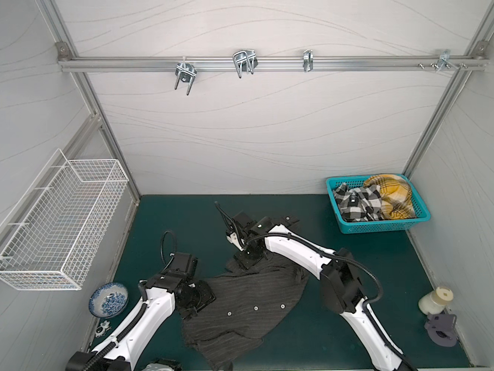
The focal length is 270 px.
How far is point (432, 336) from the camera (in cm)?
84.5
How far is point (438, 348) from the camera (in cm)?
83.2
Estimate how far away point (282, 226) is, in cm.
72.3
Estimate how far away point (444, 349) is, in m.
0.83
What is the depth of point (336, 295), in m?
0.59
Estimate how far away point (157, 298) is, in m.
0.56
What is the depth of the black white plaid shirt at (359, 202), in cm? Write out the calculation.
Edges: (337, 202), (381, 201)
Physical size: about 17.5 cm
Size in pixels = sqrt((381 - 337)^2 + (202 - 201)^2) = 44 px
Distance = focal length * physical size / size in pixels = 270 * 17.5 / 44 = 107.4 cm
